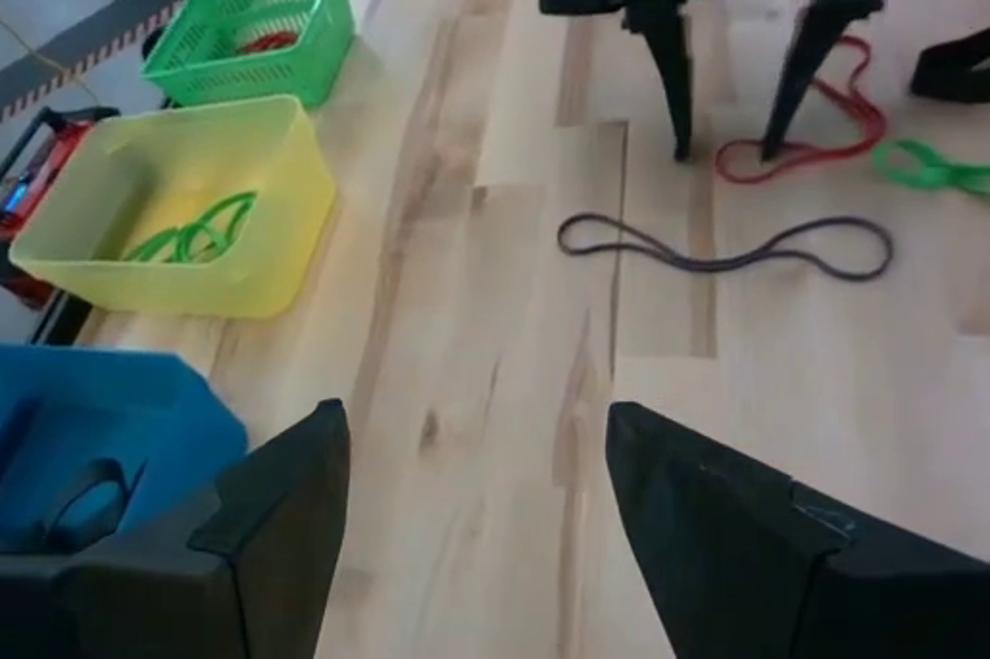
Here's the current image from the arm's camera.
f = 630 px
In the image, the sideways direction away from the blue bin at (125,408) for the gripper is right.
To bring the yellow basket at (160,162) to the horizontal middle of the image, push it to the right.
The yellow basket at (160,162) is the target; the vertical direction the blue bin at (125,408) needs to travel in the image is up.
